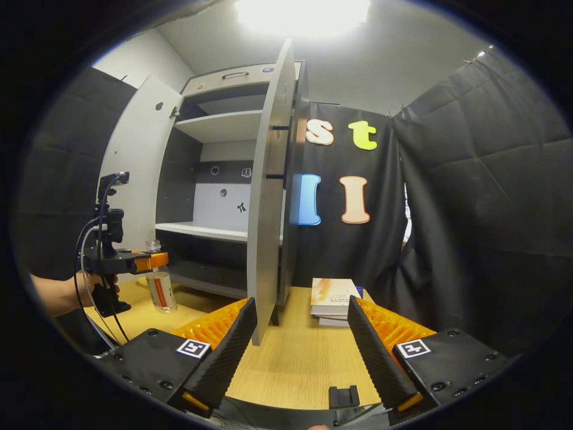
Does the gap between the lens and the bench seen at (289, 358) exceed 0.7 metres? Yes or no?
no

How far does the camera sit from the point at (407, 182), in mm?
926

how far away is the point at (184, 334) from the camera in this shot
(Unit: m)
0.078

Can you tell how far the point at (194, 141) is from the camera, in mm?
734

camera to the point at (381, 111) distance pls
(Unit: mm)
1075

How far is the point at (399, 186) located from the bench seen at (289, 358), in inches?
42.6

